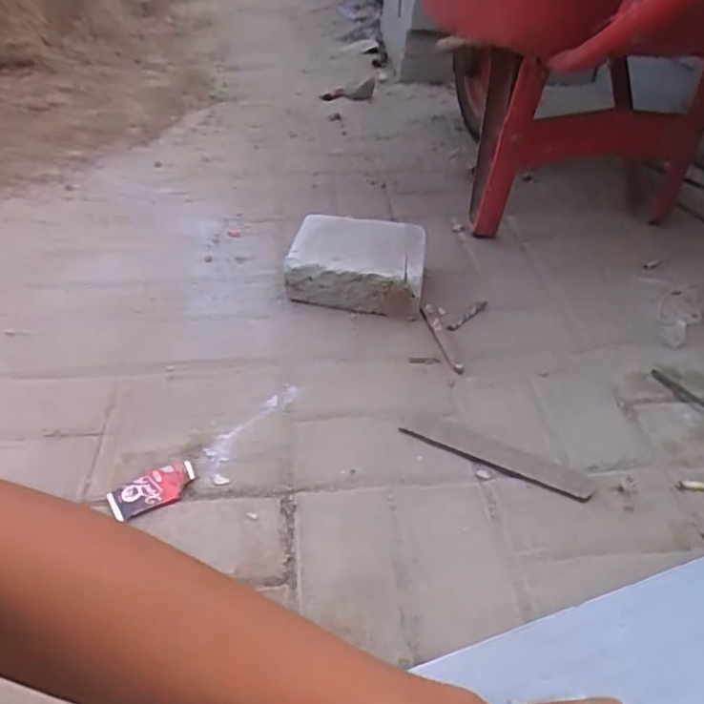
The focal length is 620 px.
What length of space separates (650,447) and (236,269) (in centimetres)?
62.6

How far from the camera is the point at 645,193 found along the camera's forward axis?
3.359 ft

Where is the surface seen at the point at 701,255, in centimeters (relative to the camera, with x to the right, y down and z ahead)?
(56.0, -15.5, 99.6)

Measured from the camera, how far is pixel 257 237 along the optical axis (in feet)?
3.40

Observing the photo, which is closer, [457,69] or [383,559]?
[383,559]

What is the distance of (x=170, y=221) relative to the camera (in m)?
1.09

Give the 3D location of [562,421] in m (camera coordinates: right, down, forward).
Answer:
(0.247, 0.081, 0.730)

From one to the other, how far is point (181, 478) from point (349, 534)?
7.35 inches

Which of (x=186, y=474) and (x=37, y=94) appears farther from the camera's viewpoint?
(x=37, y=94)

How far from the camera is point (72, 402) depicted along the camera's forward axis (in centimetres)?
76.3

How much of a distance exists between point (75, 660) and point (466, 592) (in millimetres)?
414

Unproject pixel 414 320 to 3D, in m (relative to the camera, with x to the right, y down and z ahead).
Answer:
(0.087, -0.045, 0.868)

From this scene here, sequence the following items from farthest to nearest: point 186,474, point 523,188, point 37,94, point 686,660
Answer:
point 37,94 > point 523,188 > point 186,474 > point 686,660

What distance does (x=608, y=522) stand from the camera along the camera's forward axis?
629 mm

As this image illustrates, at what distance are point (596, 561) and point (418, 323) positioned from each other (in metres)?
0.39

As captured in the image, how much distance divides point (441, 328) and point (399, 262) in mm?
107

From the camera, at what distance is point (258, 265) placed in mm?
972

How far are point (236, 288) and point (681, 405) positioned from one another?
62.2 cm

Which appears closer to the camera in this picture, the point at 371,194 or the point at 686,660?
the point at 686,660

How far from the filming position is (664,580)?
49.8cm

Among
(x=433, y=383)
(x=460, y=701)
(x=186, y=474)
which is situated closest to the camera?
(x=460, y=701)

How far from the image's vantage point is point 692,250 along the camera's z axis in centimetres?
100.5

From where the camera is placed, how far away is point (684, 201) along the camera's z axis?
114.5cm
